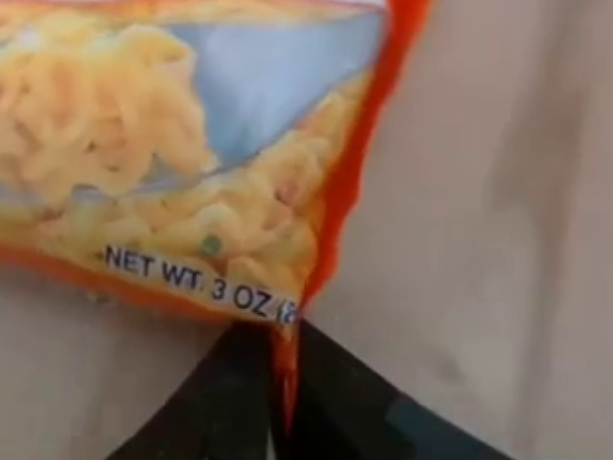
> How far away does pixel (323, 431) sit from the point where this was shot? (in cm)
7.2 cm.
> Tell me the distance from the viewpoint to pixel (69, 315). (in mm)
112 mm.
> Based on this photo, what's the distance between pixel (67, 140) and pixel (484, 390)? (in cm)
7.9 cm.
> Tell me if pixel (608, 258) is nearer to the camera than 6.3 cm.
No.
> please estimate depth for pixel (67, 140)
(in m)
0.093 m.
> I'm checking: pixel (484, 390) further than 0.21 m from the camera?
No.
